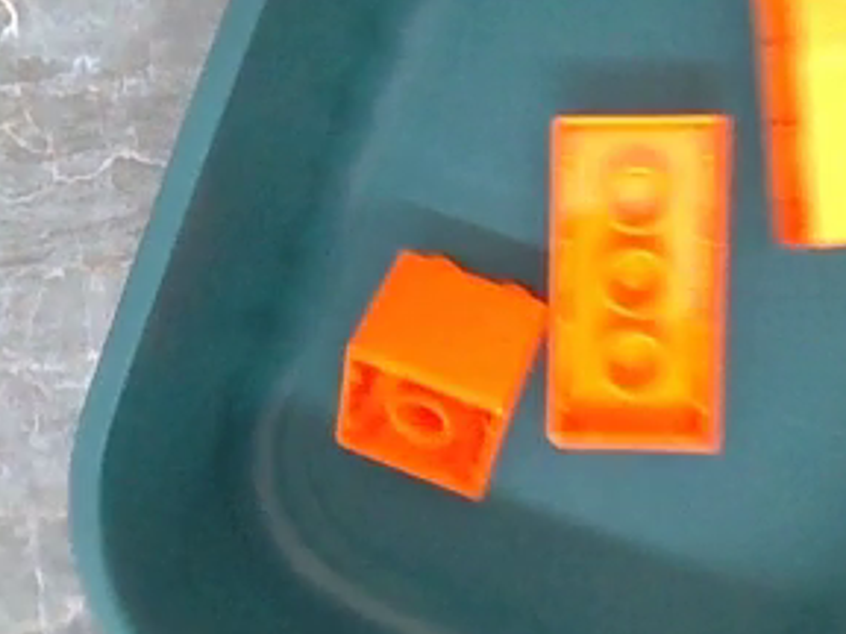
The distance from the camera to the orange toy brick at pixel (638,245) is nine inches.
